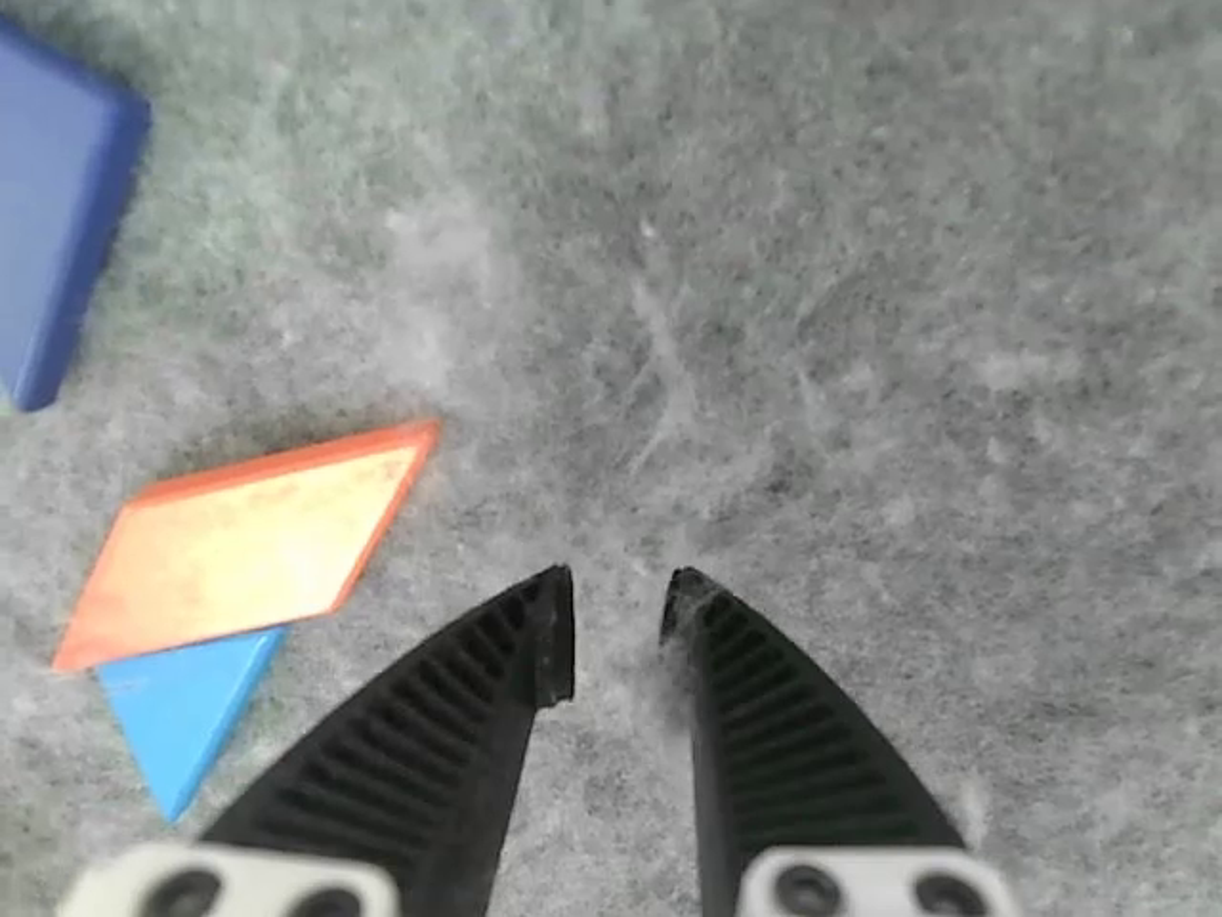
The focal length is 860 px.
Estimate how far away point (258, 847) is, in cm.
7.9
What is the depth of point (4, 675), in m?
0.151
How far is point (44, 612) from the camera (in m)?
0.146
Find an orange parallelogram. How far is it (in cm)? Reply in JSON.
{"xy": [260, 543], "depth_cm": 13.0}
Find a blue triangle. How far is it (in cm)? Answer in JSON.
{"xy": [180, 698], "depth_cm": 14.2}
